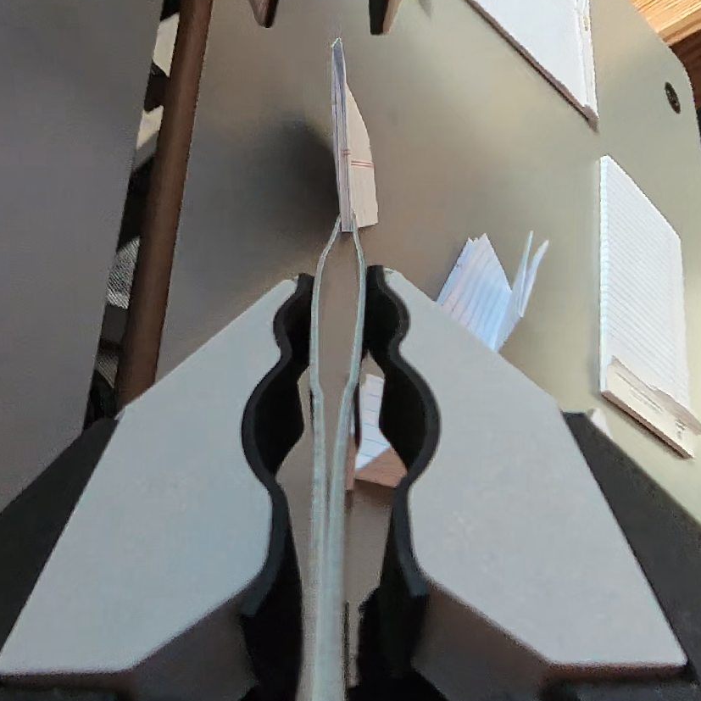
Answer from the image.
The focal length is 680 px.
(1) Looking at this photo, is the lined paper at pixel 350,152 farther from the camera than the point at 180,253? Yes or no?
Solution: yes
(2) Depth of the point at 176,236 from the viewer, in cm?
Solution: 24.5 cm
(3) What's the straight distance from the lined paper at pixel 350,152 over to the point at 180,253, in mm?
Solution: 98 mm
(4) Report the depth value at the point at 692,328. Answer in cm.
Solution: 58.3 cm
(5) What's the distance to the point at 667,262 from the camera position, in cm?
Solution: 56.0 cm
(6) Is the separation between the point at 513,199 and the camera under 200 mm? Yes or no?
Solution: no
